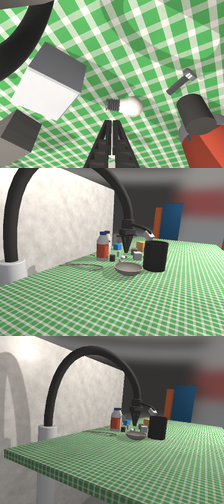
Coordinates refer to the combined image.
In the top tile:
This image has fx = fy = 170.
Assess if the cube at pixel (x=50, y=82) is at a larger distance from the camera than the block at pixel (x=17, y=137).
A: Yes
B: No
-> B
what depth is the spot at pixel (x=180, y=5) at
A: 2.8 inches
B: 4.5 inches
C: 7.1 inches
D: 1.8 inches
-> B
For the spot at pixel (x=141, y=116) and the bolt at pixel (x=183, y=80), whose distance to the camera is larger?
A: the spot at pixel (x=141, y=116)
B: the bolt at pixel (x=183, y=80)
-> A
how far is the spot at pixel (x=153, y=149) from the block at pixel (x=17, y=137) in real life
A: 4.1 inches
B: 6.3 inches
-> B
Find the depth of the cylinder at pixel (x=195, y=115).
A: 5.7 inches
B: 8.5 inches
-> A
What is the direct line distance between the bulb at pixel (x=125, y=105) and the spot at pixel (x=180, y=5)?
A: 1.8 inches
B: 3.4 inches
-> B
